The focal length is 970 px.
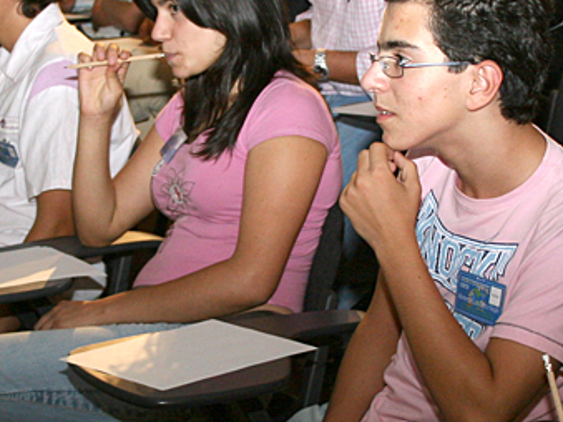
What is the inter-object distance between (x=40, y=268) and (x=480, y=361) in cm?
92

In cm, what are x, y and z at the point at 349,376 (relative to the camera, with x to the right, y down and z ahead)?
(10, 25, 144)

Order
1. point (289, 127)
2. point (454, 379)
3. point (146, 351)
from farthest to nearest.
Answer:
point (289, 127), point (146, 351), point (454, 379)

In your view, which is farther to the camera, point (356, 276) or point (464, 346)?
point (356, 276)

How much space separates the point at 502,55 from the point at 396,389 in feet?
1.64

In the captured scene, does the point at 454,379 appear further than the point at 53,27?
No

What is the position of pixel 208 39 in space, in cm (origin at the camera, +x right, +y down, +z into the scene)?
(-14, -33, 185)

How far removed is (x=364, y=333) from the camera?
58.0 inches

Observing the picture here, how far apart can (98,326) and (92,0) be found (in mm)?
3267

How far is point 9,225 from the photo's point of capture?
87.2 inches

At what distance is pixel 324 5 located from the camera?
299 centimetres

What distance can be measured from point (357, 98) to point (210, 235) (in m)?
1.12

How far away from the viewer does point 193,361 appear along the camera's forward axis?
1.36 metres

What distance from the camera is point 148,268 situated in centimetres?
189

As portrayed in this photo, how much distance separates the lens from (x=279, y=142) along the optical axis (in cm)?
169

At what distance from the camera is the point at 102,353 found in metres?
1.43

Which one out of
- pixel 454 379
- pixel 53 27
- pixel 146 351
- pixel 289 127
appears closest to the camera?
pixel 454 379

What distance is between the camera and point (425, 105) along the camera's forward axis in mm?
1316

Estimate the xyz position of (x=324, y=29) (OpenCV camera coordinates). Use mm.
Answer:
(134, -563, 2995)

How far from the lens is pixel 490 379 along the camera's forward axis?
118 cm

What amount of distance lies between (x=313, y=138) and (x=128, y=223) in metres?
0.51

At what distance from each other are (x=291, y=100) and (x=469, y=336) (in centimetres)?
62
